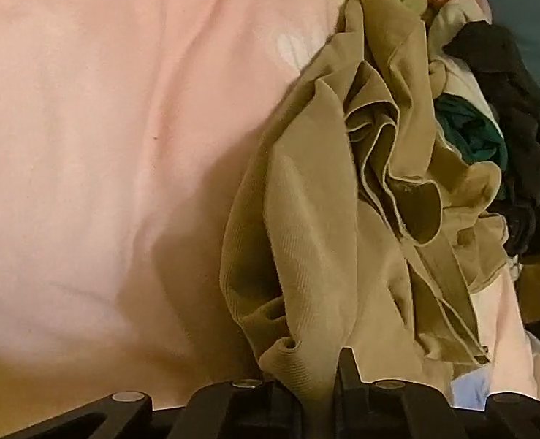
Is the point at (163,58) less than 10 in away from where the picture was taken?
yes
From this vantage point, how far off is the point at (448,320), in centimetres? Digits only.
30.1
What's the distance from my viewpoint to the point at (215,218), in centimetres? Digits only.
20.3
